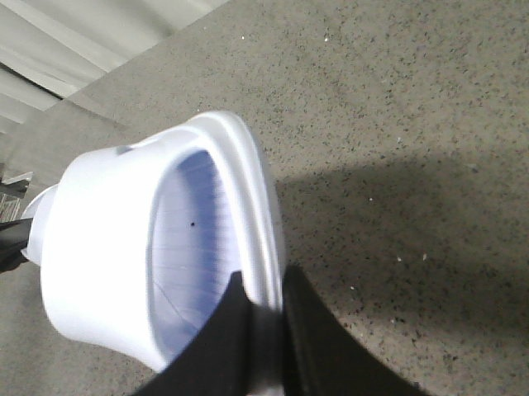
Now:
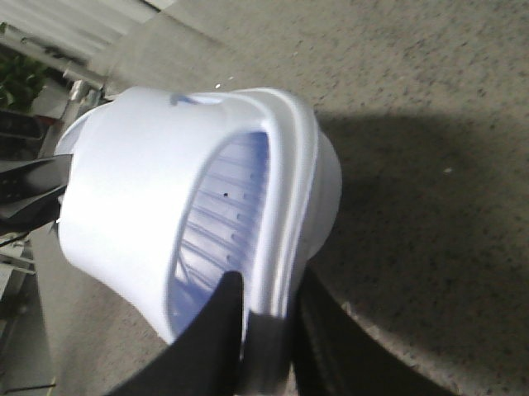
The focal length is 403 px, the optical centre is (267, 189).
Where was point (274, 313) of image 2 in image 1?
moved
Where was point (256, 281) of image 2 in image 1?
moved
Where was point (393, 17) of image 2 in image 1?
[255, 86]
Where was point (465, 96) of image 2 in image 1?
[297, 118]
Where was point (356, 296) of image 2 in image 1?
hidden
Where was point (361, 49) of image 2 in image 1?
[240, 105]
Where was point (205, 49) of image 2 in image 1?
[117, 124]
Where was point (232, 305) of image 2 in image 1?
on the gripper
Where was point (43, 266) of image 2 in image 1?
out of view
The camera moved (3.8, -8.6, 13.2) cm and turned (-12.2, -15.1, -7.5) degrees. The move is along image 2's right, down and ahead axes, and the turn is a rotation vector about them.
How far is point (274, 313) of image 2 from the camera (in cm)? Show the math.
In image 1: it moved, so can't triangulate
Depth by eye ≈ 9.1 cm
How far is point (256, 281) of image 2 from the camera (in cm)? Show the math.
In image 1: it moved, so can't triangulate
Depth by eye ≈ 9.3 cm
